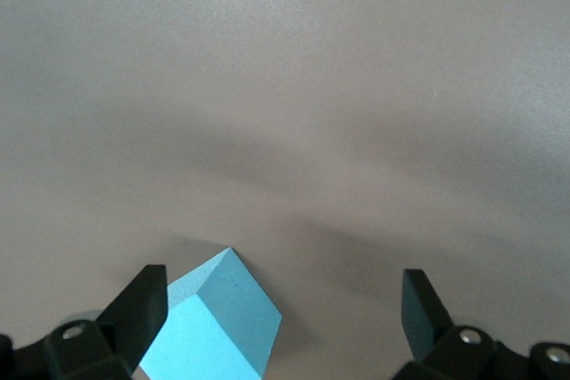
Cam view up-or-down from the gripper axis for the light blue block ... down
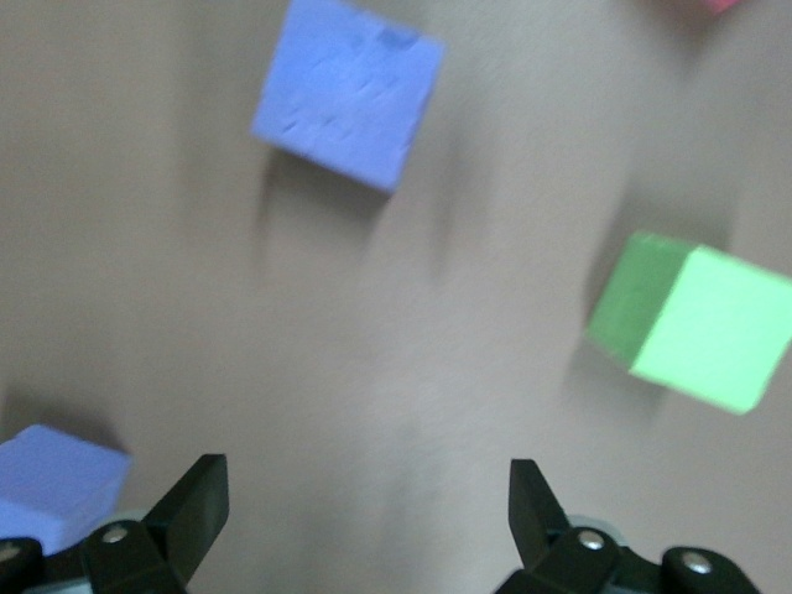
Cam view up-or-down from the gripper axis for the purple block at 56,483 ... down
